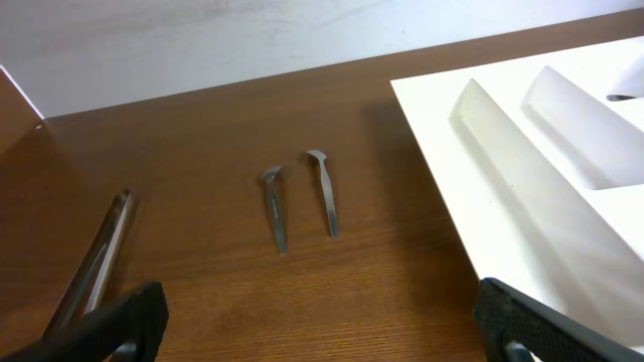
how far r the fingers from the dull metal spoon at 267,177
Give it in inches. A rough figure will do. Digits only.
11
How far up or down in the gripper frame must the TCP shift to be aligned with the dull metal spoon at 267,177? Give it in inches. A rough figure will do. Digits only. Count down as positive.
3
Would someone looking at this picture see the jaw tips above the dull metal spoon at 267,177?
no
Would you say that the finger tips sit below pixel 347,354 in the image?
no
